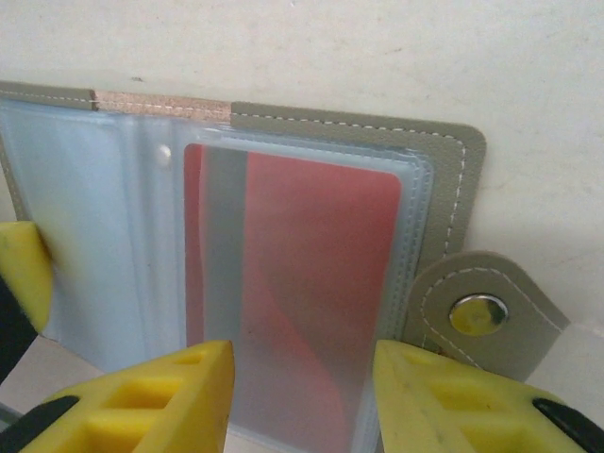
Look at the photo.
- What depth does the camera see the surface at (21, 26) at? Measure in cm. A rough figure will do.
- 12cm
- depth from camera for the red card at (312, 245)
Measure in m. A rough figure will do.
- 0.09m
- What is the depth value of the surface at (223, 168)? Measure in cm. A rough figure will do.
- 9cm
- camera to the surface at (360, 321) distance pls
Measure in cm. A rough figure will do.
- 9cm
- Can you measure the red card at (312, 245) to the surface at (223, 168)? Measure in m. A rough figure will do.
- 0.03m
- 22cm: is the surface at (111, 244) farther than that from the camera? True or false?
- false
